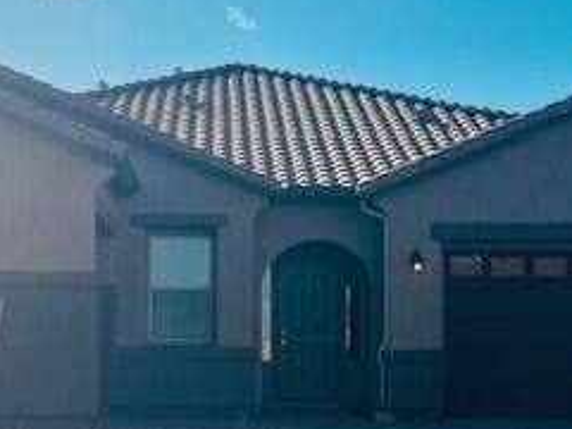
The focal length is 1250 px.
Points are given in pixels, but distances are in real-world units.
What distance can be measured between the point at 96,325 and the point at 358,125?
7920mm

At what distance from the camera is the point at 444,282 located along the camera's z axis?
1765cm

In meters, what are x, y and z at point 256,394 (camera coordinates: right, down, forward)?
(-0.42, 2.52, 17.54)

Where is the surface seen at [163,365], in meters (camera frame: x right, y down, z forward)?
(-1.72, 2.12, 17.44)

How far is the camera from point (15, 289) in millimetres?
14635

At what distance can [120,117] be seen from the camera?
1804 cm

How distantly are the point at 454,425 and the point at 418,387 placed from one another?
31.1 inches

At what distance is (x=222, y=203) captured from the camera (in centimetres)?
1759

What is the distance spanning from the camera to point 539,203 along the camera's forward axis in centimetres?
1762

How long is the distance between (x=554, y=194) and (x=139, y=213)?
18.8 feet

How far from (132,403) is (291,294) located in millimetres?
2845

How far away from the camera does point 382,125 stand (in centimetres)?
2133

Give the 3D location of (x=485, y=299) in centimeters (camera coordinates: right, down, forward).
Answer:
(277, 119, 1782)

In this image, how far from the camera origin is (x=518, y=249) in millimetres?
17824

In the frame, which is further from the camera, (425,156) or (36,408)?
(425,156)

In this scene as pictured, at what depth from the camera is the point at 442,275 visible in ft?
57.7

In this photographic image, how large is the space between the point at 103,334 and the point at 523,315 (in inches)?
231

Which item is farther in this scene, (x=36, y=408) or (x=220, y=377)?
(x=220, y=377)

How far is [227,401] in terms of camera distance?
17455mm

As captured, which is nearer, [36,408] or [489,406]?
[36,408]

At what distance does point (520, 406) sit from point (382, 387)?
2.02 meters
